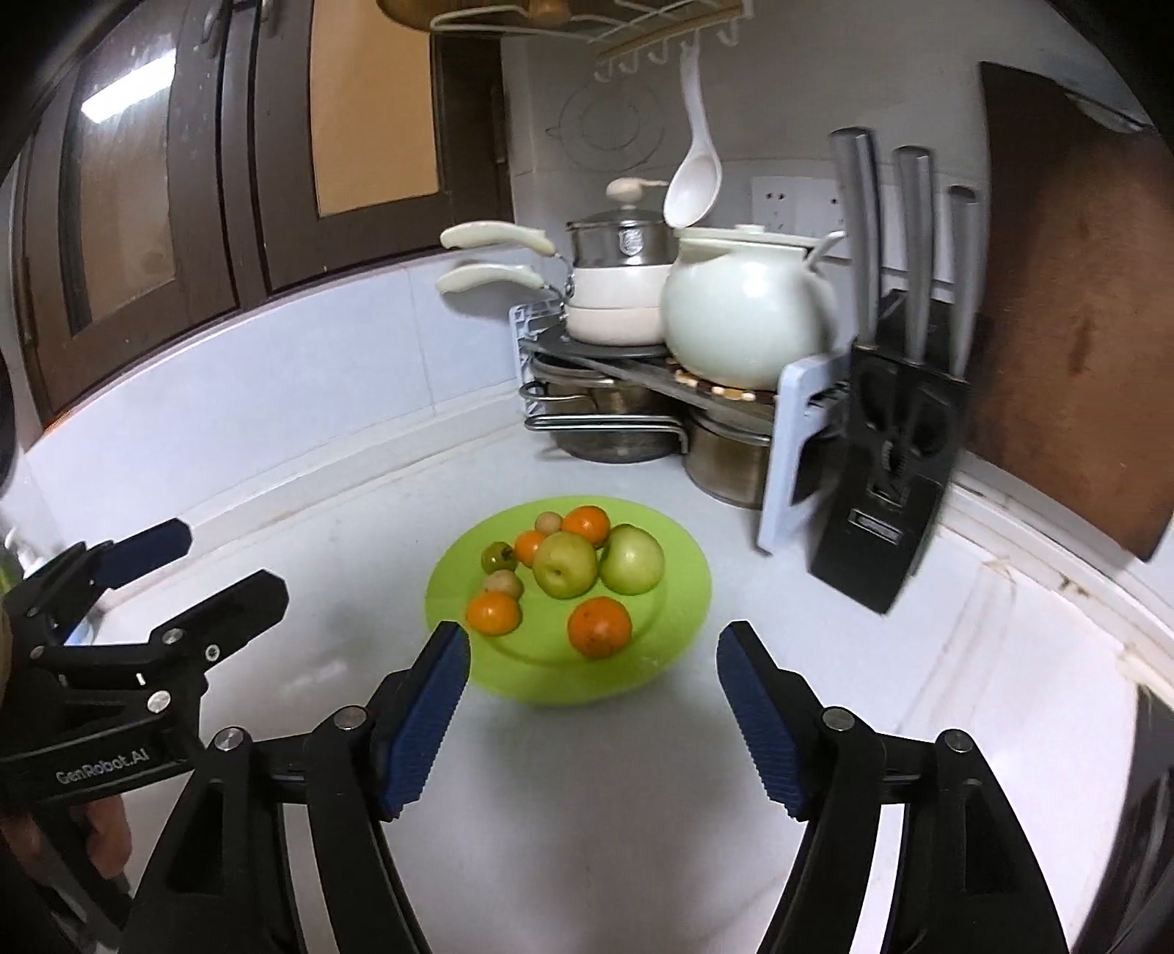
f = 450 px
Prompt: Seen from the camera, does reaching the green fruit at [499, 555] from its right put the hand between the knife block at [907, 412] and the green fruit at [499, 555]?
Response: yes

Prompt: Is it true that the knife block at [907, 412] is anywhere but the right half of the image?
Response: no

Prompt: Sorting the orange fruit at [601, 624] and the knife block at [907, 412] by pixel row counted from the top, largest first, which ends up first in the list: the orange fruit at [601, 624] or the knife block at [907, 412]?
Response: the orange fruit

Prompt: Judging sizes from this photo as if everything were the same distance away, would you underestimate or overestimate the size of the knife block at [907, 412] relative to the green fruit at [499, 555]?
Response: overestimate

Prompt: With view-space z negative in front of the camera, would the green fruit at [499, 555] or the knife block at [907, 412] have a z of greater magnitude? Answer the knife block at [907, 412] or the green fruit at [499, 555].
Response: the green fruit

